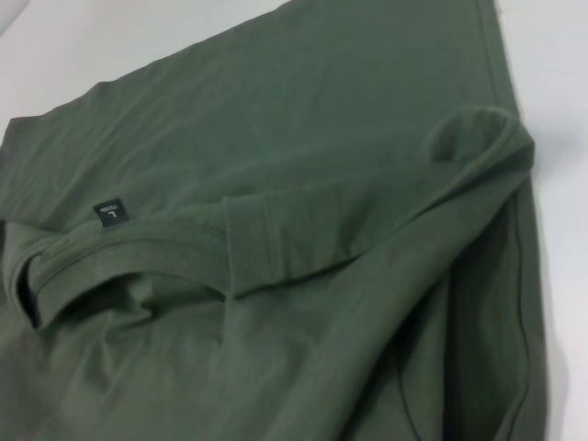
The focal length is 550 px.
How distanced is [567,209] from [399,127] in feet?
0.389

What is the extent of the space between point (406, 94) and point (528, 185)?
116mm

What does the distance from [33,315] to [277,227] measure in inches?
7.90

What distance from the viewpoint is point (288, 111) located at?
1.329 feet

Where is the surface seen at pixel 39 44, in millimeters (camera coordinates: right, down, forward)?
(-391, -269, 846)

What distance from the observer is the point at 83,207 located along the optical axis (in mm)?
457

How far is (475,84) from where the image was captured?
1.070ft

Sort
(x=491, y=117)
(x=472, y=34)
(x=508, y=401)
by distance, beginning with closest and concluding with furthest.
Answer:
(x=508, y=401) < (x=491, y=117) < (x=472, y=34)

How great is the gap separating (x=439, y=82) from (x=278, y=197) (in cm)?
12.2

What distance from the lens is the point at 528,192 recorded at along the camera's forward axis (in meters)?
0.260

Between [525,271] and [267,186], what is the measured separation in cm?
17.3

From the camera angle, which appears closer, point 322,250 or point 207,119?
point 322,250

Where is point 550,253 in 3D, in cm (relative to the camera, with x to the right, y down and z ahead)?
(10.5, 1.3, 23.6)

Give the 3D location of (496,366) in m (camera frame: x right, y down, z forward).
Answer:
(0.078, 0.057, 0.222)

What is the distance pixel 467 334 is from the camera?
9.28 inches

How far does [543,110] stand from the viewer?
28.8cm

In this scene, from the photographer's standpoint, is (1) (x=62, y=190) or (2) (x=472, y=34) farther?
(1) (x=62, y=190)

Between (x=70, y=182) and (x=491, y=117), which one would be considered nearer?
(x=491, y=117)

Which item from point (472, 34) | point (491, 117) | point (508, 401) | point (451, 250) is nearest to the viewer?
point (508, 401)

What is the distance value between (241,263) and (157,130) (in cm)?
21.6

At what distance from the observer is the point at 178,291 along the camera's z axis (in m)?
0.332

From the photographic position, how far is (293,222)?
1.032 feet

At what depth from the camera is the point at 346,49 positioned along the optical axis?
420 millimetres
